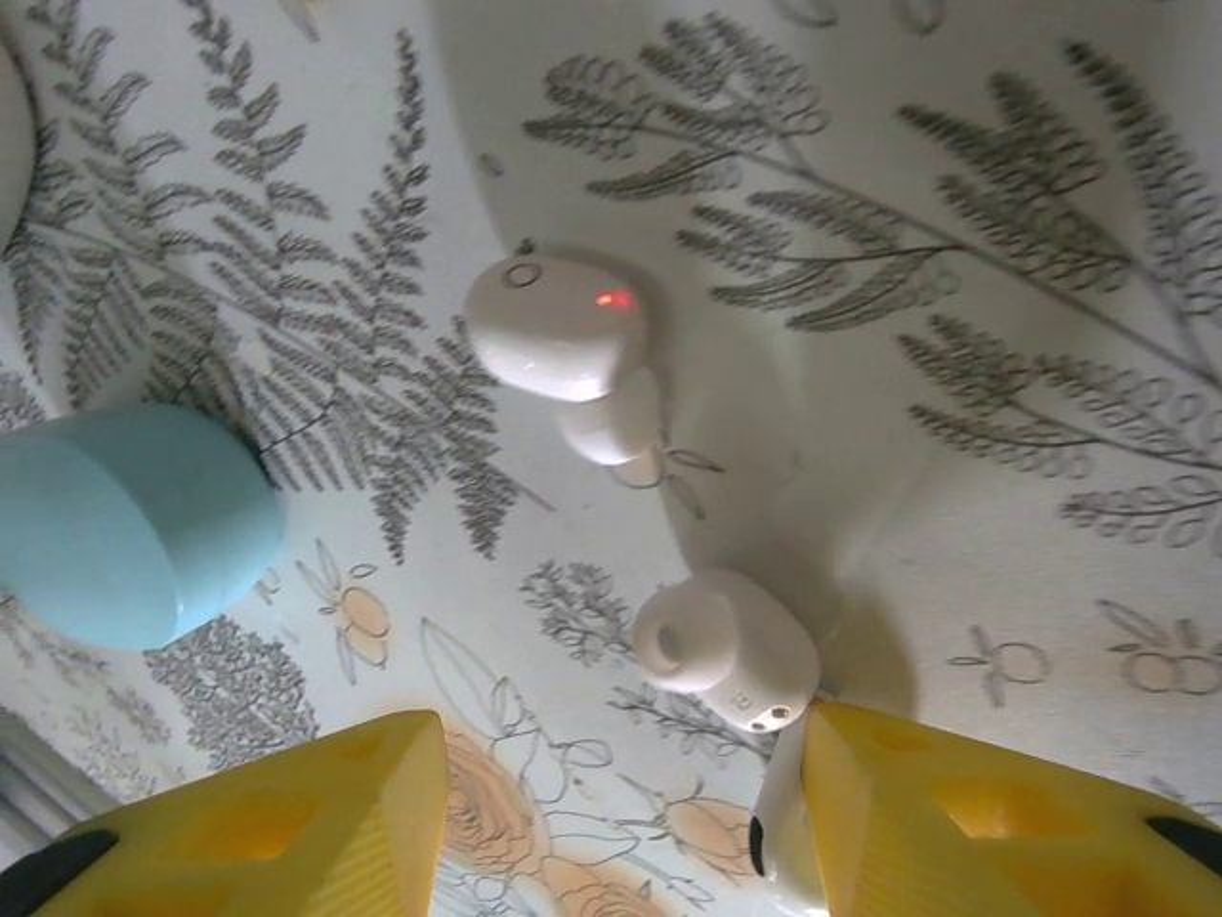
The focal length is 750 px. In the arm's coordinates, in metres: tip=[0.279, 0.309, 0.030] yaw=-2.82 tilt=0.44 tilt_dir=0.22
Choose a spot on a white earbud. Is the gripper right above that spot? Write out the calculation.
White earbud: at (726, 650)
Where the gripper would land: (677, 658)
Error right in the picture ≈ 0.011 m
Error up in the picture ≈ 0.013 m
Picture right, in the arm's axes = (cos(yaw), sin(yaw)) = (cos(-2.82), sin(-2.82)) = (-0.949, -0.316)
Picture up, in the arm's axes = (-sin(yaw), cos(yaw)) = (0.316, -0.949)
Move = error right · picture right + error up · picture up = 0.011 · (-0.949, -0.316) + 0.013 · (0.316, -0.949) = (-0.006, -0.016) m
Target = tip + move = (0.279, 0.309) + (-0.006, -0.016) = (0.273, 0.293) m
Distance to move = √((-0.006)² + (-0.016)²) = 0.017 m
Lined up (within 0.02 m)? 0.017 < 0.02, so yes
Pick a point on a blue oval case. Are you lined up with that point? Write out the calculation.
Blue oval case: at (125, 526)
Where the gripper would land: (677, 658)
Error right in the picture ≈ -0.081 m
Error up in the picture ≈ 0.017 m
Picture right, in the arm's axes = (cos(yaw), sin(yaw)) = (cos(-2.82), sin(-2.82)) = (-0.949, -0.316)
Picture up, in the arm's axes = (-sin(yaw), cos(yaw)) = (0.316, -0.949)
Move = error right · picture right + error up · picture up = -0.081 · (-0.949, -0.316) + 0.017 · (0.316, -0.949) = (0.082, 0.009) m
Target = tip + move = (0.279, 0.309) + (0.082, 0.009) = (0.361, 0.318) m
Distance to move = √(0.082² + 0.009²) = 0.082 m
Lined up (within 0.02 m)? 0.082 ≥ 0.02, so no
